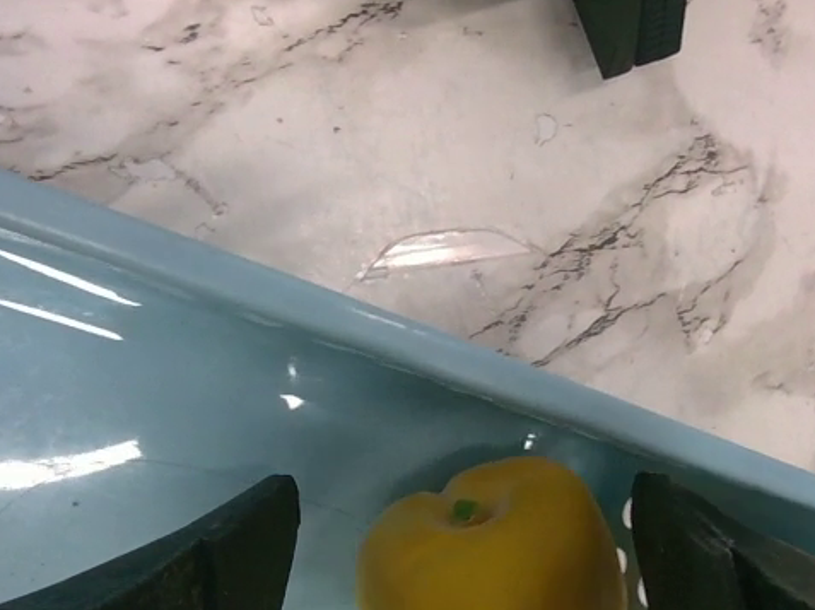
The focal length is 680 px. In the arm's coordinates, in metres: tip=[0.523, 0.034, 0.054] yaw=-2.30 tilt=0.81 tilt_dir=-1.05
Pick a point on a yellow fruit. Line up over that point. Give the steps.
Yellow fruit: pixel (489, 576)
Where the gripper would land: (461, 484)
Gap right in the image ≈ 0.000 m
Gap up in the image ≈ -0.013 m
Image right, in the arm's axes = (cos(yaw), sin(yaw)) = (cos(-2.30), sin(-2.30)) = (-0.666, -0.746)
Image up, in the arm's axes = (-sin(yaw), cos(yaw)) = (0.746, -0.666)
Move = gap right × image right + gap up × image up = 0.000 × (-0.666, -0.746) + (-0.013) × (0.746, -0.666) = (-0.010, 0.009) m
Target = tip + move = (0.523, 0.034) + (-0.010, 0.009) = (0.513, 0.043) m
Length of the move = √((-0.010)² + 0.009²) = 0.013 m
Lined up before moving (within 0.02 m)? 0.013 < 0.02, so yes
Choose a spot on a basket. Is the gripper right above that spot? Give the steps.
Basket: pixel (147, 371)
Where the gripper would land: (461, 484)
Gap right in the image ≈ -0.065 m
Gap up in the image ≈ 0.025 m
Image right, in the arm's axes = (cos(yaw), sin(yaw)) = (cos(-2.30), sin(-2.30)) = (-0.666, -0.746)
Image up, in the arm's axes = (-sin(yaw), cos(yaw)) = (0.746, -0.666)
Move = gap right × image right + gap up × image up = -0.065 × (-0.666, -0.746) + 0.025 × (0.746, -0.666) = (0.062, 0.032) m
Target = tip + move = (0.523, 0.034) + (0.062, 0.032) = (0.585, 0.066) m
Length of the move = √(0.062² + 0.032²) = 0.070 m
Lined up (within 0.02 m)? 0.070 ≥ 0.02, so no
